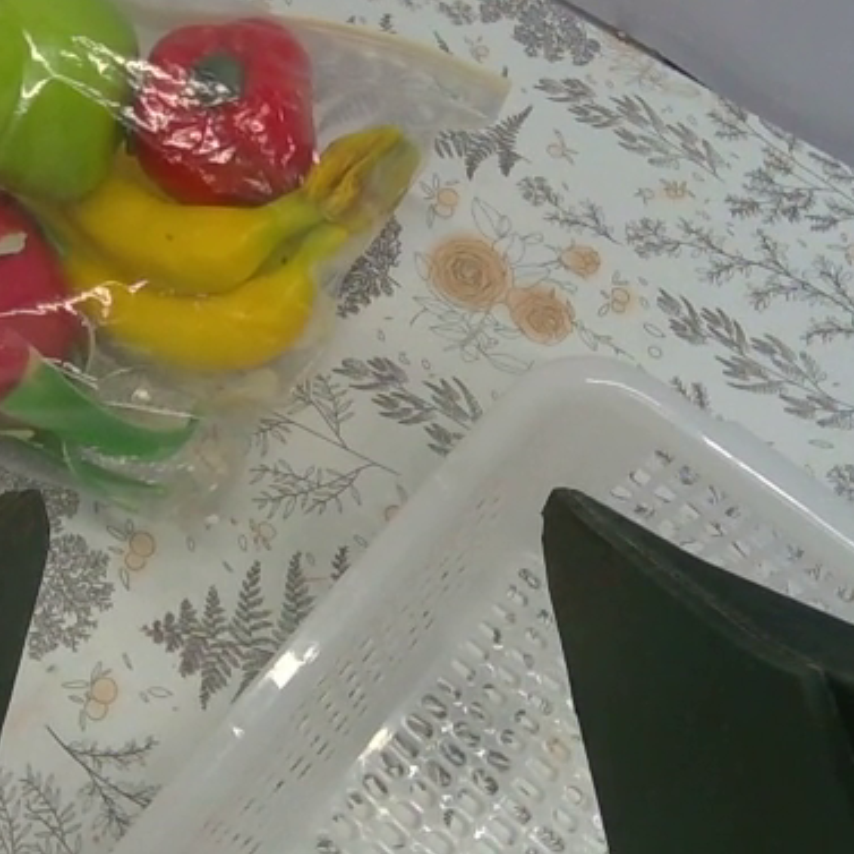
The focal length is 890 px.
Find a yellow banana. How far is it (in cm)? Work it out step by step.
Location: (241, 329)
Opposite edges: (76, 309), (318, 296)
Span in pixels = √((318 - 76)² + (309 - 296)²) = 242 px
Physical span ≈ 9.6 cm
Depth = focal length × physical span / span in pixels = 890 × 9.6 / 242 = 35.3 cm
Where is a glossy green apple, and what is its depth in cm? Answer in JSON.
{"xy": [30, 53], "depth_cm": 29.9}
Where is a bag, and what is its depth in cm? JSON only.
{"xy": [80, 263], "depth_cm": 35.4}
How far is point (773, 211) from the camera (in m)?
0.456
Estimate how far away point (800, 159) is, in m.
0.469
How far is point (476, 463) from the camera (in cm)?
28.4
